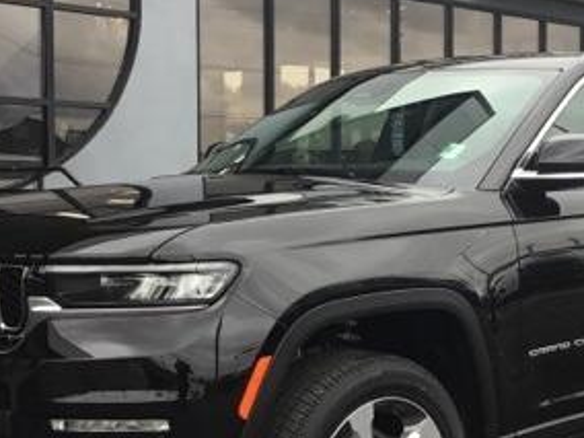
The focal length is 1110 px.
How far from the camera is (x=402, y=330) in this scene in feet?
11.4

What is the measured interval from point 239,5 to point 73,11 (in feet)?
7.71

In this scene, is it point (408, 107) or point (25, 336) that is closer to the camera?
point (25, 336)

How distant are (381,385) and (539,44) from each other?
14.9 metres

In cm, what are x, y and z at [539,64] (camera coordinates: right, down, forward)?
(95, -59, 419)

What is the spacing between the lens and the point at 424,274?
10.9 feet

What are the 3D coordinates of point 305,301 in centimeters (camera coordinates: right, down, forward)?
(4, 23, 307)

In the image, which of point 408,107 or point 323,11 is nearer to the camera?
point 408,107

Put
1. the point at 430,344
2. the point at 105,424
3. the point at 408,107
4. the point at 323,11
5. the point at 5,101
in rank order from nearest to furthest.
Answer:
the point at 105,424 < the point at 430,344 < the point at 408,107 < the point at 5,101 < the point at 323,11

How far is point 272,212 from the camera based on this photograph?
3201 mm

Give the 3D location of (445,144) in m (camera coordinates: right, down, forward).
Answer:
(0.55, -0.26, 3.92)

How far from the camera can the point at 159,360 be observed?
2.89 metres

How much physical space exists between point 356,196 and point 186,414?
0.94 metres

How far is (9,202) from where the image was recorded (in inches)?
145

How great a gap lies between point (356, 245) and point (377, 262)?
0.26 ft

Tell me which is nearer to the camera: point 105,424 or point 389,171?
point 105,424

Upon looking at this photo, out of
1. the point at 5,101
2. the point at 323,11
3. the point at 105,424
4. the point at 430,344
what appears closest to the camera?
the point at 105,424

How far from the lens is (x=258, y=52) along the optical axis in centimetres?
1360

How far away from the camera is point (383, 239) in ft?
10.8

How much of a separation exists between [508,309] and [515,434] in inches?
17.1

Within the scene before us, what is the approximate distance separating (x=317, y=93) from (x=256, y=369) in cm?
219

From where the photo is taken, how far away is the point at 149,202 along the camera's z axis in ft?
11.3

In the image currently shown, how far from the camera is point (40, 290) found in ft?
9.82
